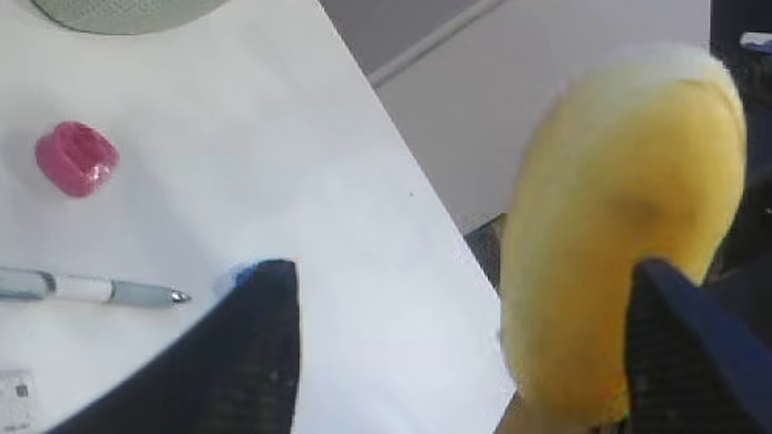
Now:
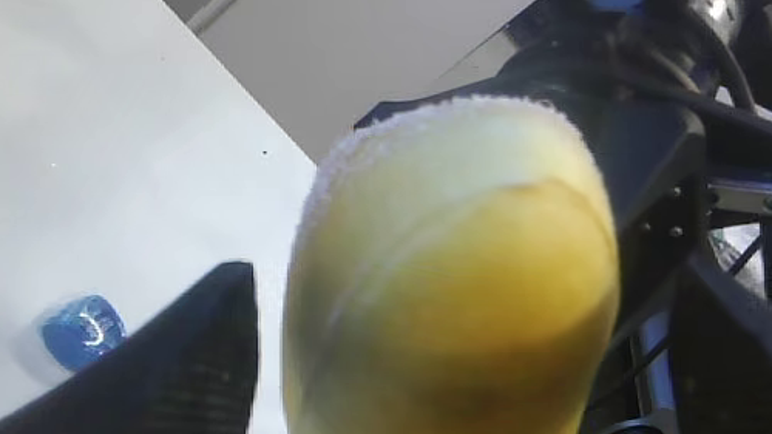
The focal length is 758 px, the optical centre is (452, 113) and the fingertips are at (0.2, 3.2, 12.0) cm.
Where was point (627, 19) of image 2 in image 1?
out of view
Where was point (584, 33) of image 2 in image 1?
[736, 62]
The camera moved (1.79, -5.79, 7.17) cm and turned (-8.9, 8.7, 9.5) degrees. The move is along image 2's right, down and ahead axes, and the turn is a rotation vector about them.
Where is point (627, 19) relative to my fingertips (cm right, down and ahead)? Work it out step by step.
Same point in image 1: out of view, so can't triangulate
Depth by eye ≈ 23.0 cm
Right of the camera = (x − centre x) × depth ÷ focal length = (627 − 452) × 23.0 ÷ 758 = 5.3 cm
Down from the camera = (y − centre y) × depth ÷ focal length = (19 − 113) × 23.0 ÷ 758 = -2.9 cm
Offset = (right, down, depth) − fingertips = (5.3, -2.9, 23.0) − (0.2, 3.2, 12.0) = (5.1, -6.1, 11.0) cm
Is that point where the fingertips would close? no
